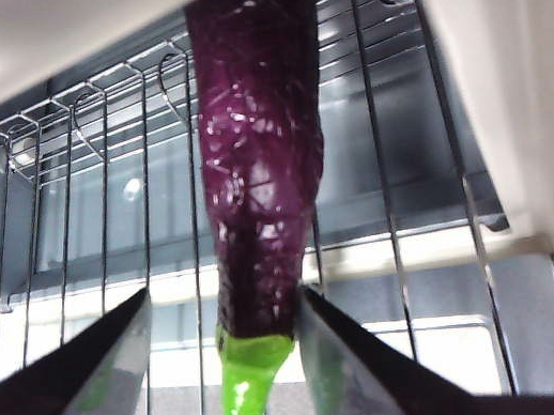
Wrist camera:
Query: how much to move the arm left or right and up or down so it lines up with the eggplant near 261,175
Result: 0.3 in to the right, 1.6 in up.
